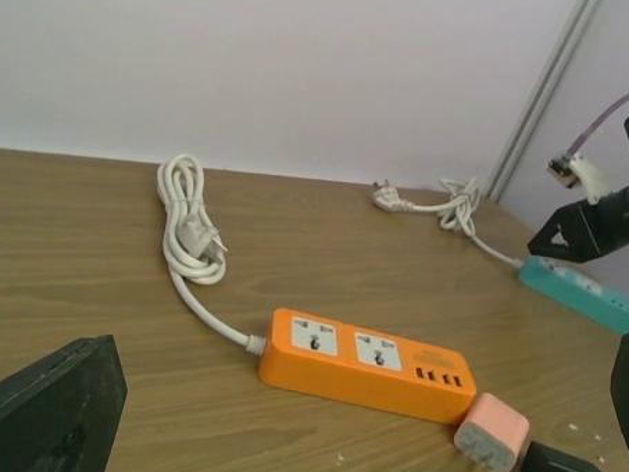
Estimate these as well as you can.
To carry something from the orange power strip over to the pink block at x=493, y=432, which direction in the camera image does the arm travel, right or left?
right
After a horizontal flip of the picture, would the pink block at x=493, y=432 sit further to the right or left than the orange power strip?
left
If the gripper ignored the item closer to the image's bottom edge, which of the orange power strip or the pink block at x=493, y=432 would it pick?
the orange power strip
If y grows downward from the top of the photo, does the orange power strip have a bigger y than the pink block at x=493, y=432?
no
